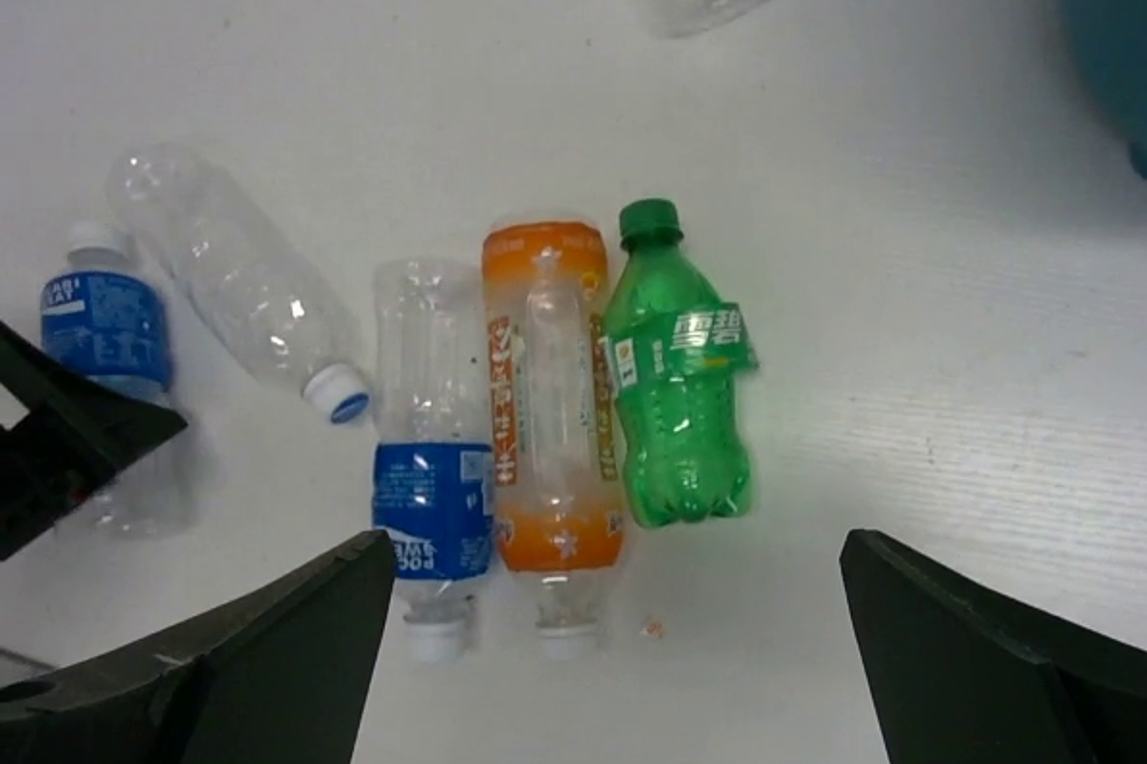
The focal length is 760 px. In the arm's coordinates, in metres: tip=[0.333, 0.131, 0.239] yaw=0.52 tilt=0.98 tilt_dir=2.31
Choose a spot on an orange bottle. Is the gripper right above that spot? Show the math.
Orange bottle: at (545, 264)
Spot straight below the gripper: (766, 522)
Offset right in the image: about -0.095 m
Offset up in the image: about 0.124 m
Image right, in the arm's axes = (cos(yaw), sin(yaw)) = (cos(0.52), sin(0.52)) = (0.868, 0.497)
Image up, in the arm's axes = (-sin(yaw), cos(yaw)) = (-0.497, 0.868)
Move = offset right * image right + offset up * image up = -0.095 * (0.868, 0.497) + 0.124 * (-0.497, 0.868) = (-0.144, 0.060) m
New position = tip + move = (0.333, 0.131) + (-0.144, 0.060) = (0.189, 0.191) m
Distance to move = sqrt((-0.144)^2 + 0.060^2) = 0.156 m
Lined up (within 0.02 m)? 0.156 >= 0.02, so no
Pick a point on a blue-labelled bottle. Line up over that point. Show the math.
Blue-labelled bottle: at (433, 495)
Spot straight below the gripper: (766, 522)
Offset right in the image: about -0.158 m
Offset up in the image: about 0.014 m
Image right, in the arm's axes = (cos(yaw), sin(yaw)) = (cos(0.52), sin(0.52)) = (0.868, 0.497)
Image up, in the arm's axes = (-sin(yaw), cos(yaw)) = (-0.497, 0.868)
Move = offset right * image right + offset up * image up = -0.158 * (0.868, 0.497) + 0.014 * (-0.497, 0.868) = (-0.144, -0.066) m
New position = tip + move = (0.333, 0.131) + (-0.144, -0.066) = (0.189, 0.065) m
Distance to move = sqrt((-0.144)^2 + (-0.066)^2) = 0.158 m
Lined up already (within 0.02 m)? 0.158 >= 0.02, so no
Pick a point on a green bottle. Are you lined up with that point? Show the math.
Green bottle: at (678, 341)
Spot straight below the gripper: (766, 522)
Offset right in the image: about -0.029 m
Offset up in the image: about 0.081 m
Image right, in the arm's axes = (cos(yaw), sin(yaw)) = (cos(0.52), sin(0.52)) = (0.868, 0.497)
Image up, in the arm's axes = (-sin(yaw), cos(yaw)) = (-0.497, 0.868)
Move = offset right * image right + offset up * image up = -0.029 * (0.868, 0.497) + 0.081 * (-0.497, 0.868) = (-0.065, 0.056) m
New position = tip + move = (0.333, 0.131) + (-0.065, 0.056) = (0.268, 0.187) m
Distance to move = sqrt((-0.065)^2 + 0.056^2) = 0.086 m
Lined up (within 0.02 m)? 0.086 >= 0.02, so no
